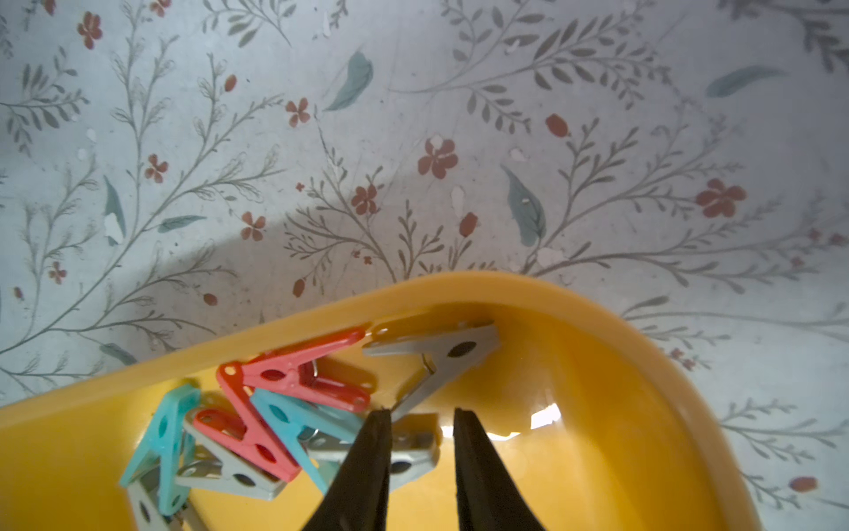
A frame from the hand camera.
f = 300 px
**Toward which side of the frame must the blue clothespin located at <163, 443> be moved to get to the grey clothespin located at <452, 352>? Say left or right.**
right

**To be placed on the blue clothespin located at <163, 443>, does the grey clothespin located at <452, 352> have to go down or up in the frame?**
down

